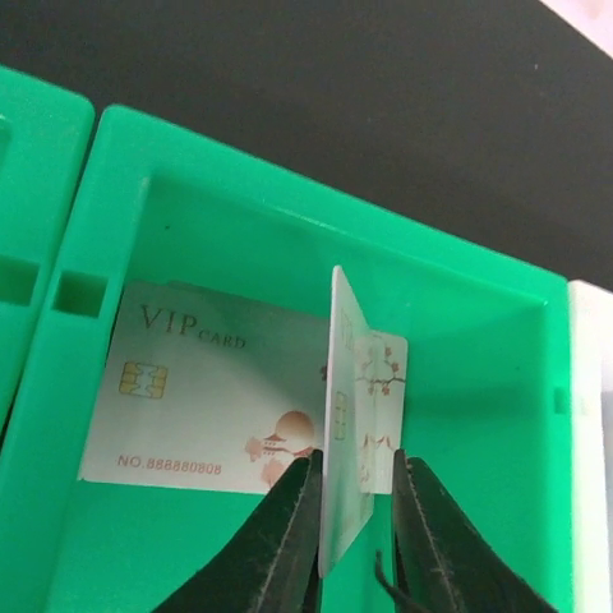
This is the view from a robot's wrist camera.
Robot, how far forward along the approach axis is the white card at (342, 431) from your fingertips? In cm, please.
0.9 cm.
